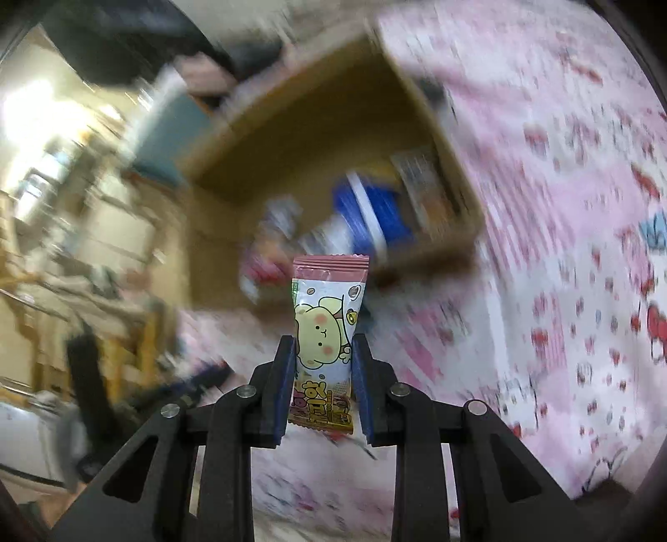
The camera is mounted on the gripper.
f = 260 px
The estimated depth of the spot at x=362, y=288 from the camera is 12 cm.
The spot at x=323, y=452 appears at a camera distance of 21 cm.
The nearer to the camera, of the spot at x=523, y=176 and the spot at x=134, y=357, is the spot at x=523, y=176.
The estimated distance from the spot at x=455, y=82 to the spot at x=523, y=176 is 18 cm.
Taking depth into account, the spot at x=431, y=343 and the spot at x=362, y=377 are 13 cm apart.
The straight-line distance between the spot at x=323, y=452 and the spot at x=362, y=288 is 19 cm.
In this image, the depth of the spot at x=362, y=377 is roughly 9 cm.
